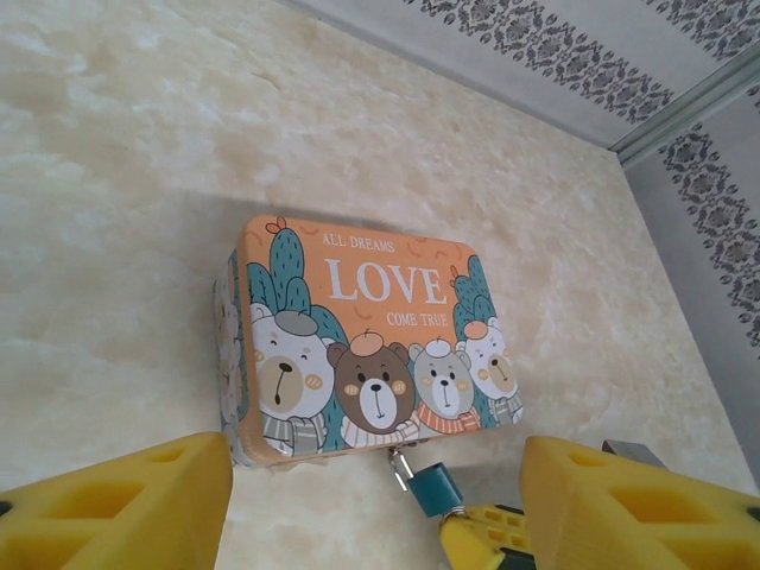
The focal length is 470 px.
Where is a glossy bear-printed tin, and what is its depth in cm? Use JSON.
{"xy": [360, 339], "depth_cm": 25.6}
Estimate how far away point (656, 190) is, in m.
0.762
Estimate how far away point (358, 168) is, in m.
0.421
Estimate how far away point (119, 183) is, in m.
0.298
